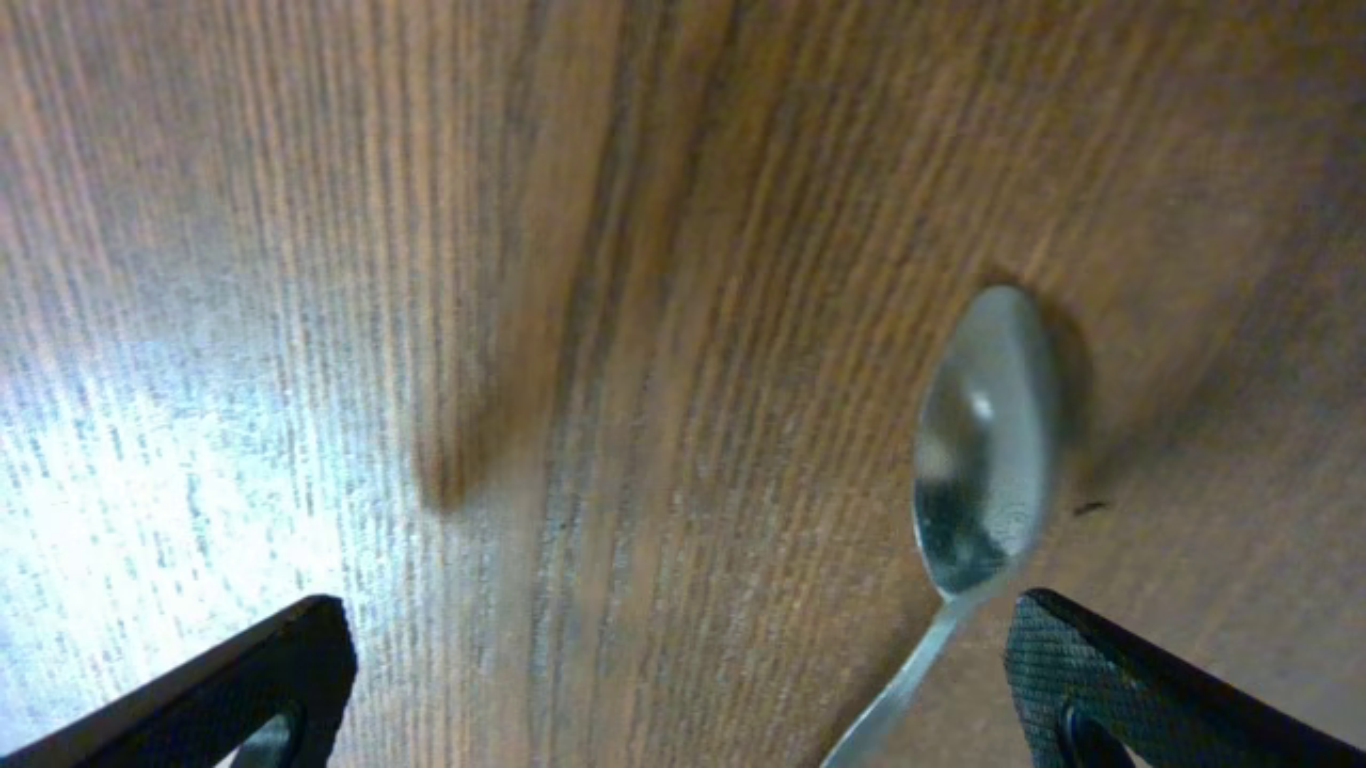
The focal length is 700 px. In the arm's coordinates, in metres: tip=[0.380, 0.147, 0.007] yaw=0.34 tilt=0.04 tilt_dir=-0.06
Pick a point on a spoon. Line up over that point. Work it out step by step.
Spoon: pixel (989, 434)
Spot straight below the gripper: (675, 548)
Error right in the image ≈ 0.046 m
Error up in the image ≈ 0.022 m
Image right, in the arm's axes = (cos(yaw), sin(yaw)) = (cos(0.34), sin(0.34)) = (0.943, 0.333)
Image up, in the arm's axes = (-sin(yaw), cos(yaw)) = (-0.333, 0.943)
Move = error right * image right + error up * image up = 0.046 * (0.943, 0.333) + 0.022 * (-0.333, 0.943) = (0.036, 0.036) m
Target = tip + move = (0.380, 0.147) + (0.036, 0.036) = (0.416, 0.183) m
Length of the move = sqrt(0.036^2 + 0.036^2) = 0.051 m
Lined up already (within 0.02 m)? 0.051 >= 0.02, so no
